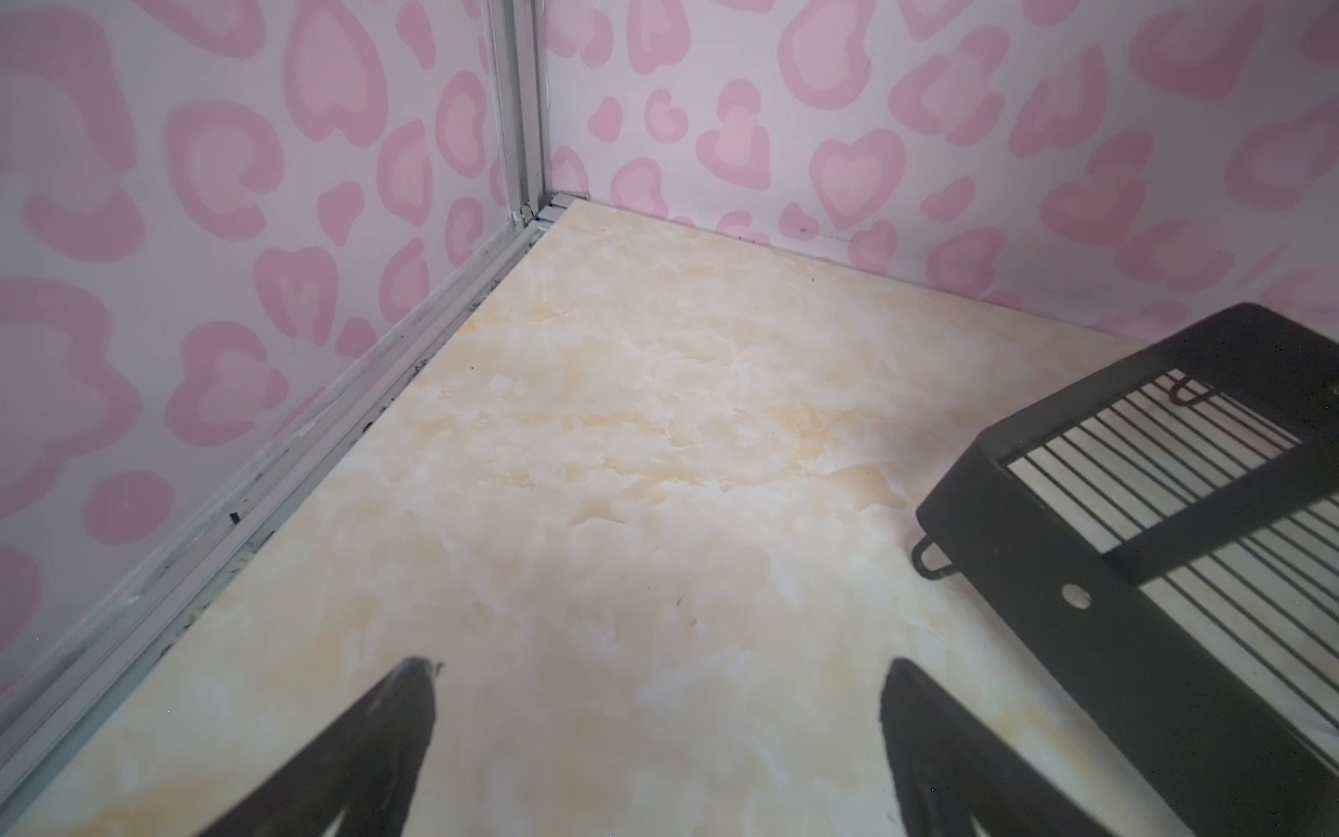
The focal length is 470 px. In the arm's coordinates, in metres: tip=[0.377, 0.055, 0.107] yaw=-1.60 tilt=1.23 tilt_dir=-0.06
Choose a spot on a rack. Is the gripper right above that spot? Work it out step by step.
Rack: pixel (1086, 601)
Spot straight below the gripper: (618, 778)
Gap right in the picture ~ 0.156 m
Gap up in the picture ~ 0.040 m
Picture right, in the arm's axes = (cos(yaw), sin(yaw)) = (cos(-1.60), sin(-1.60)) = (-0.029, -1.000)
Picture up, in the arm's axes = (-sin(yaw), cos(yaw)) = (1.000, -0.029)
Move = gap right * picture right + gap up * picture up = 0.156 * (-0.029, -1.000) + 0.040 * (1.000, -0.029) = (0.035, -0.157) m
Target = tip + move = (0.377, 0.055) + (0.035, -0.157) = (0.412, -0.102) m
Distance to move = sqrt(0.035**2 + (-0.157)**2) = 0.161 m
Lined up (within 0.02 m)? 0.161 >= 0.02, so no
